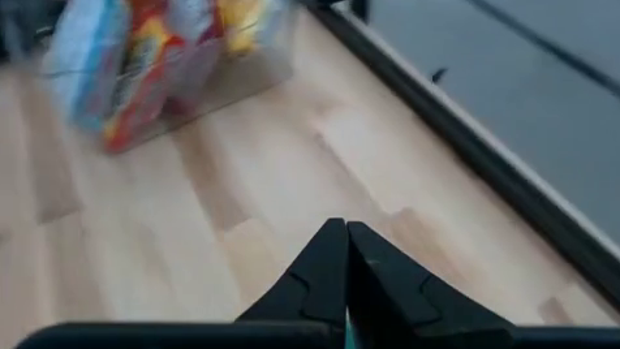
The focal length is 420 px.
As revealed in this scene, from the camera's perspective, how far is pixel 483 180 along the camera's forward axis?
0.376 m

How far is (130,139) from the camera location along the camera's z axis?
411mm

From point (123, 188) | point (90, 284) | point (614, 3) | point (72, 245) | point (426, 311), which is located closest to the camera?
point (426, 311)

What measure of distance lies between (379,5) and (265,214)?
205.5 centimetres

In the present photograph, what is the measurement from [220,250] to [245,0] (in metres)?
0.240

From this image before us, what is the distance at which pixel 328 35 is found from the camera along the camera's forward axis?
1.700 feet

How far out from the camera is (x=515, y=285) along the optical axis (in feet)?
1.039

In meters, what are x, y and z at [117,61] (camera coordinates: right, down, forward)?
(-0.167, -0.098, 0.363)

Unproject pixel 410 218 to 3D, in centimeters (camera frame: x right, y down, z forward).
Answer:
(8.4, 3.6, 35.6)

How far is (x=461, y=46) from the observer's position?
1.932 metres

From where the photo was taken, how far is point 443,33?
6.564ft

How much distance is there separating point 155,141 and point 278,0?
0.185 meters

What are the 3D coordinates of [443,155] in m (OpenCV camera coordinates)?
(0.125, -0.018, 0.396)

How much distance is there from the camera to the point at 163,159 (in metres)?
0.406

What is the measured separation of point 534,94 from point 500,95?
0.139m

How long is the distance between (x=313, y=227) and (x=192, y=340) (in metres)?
0.321

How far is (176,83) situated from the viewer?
40.0 centimetres

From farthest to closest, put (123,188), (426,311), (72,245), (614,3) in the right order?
1. (614,3)
2. (123,188)
3. (72,245)
4. (426,311)

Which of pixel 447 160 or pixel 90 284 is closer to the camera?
pixel 90 284

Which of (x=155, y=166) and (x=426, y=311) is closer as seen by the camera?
(x=426, y=311)

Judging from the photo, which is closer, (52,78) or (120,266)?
(120,266)

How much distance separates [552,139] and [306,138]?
1465 mm

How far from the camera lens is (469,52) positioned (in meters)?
1.902
